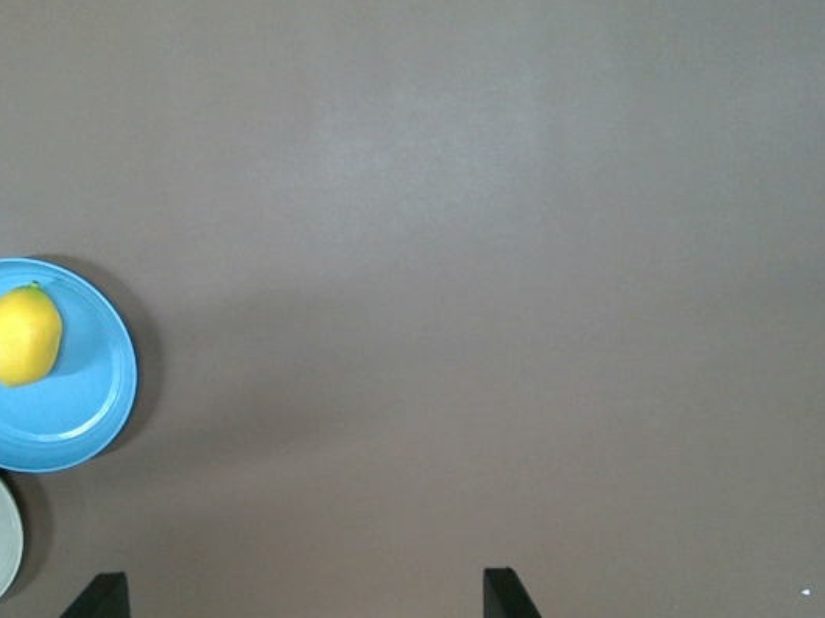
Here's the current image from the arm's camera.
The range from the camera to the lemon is 0.49 meters.
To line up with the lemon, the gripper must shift left.
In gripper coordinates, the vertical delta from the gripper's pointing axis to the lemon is 0.04 meters up.
